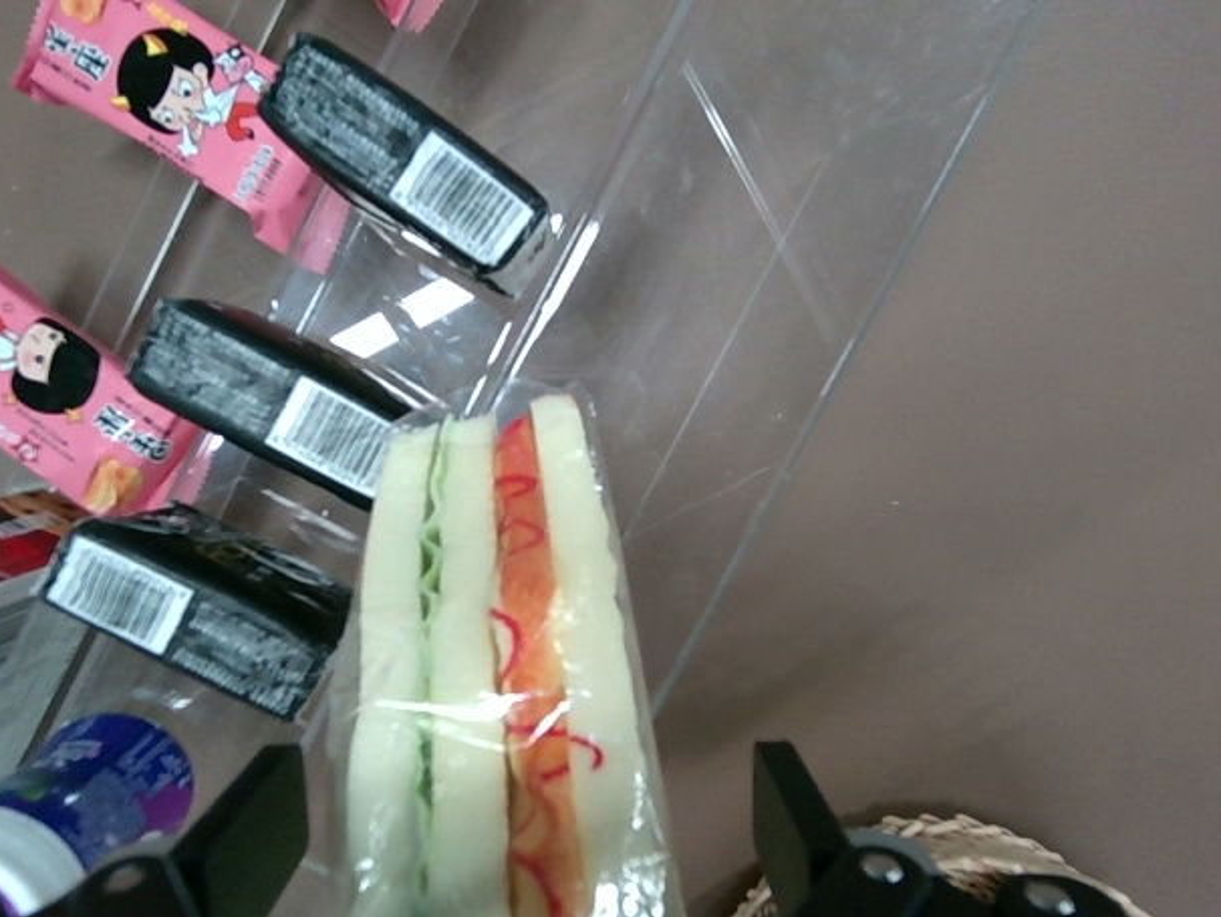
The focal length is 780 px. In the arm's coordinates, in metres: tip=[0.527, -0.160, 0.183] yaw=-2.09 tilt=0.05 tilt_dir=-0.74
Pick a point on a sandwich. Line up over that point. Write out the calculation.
Sandwich: at (506, 837)
Going straight down, the gripper lands at: (536, 751)
Error right in the picture ≈ -0.003 m
Error up in the picture ≈ -0.001 m
Picture right, in the arm's axes = (cos(yaw), sin(yaw)) = (cos(-2.09), sin(-2.09)) = (-0.496, -0.868)
Picture up, in the arm's axes = (-sin(yaw), cos(yaw)) = (0.868, -0.496)
Move = error right * picture right + error up * picture up = -0.003 * (-0.496, -0.868) + (-0.001) * (0.868, -0.496) = (0.001, 0.003) m
Goal = tip + move = (0.527, -0.160) + (0.001, 0.003) = (0.528, -0.157) m
Distance to move = sqrt(0.001^2 + 0.003^2) = 0.003 m
Lined up before moving (within 0.02 m)? 0.003 < 0.02, so yes
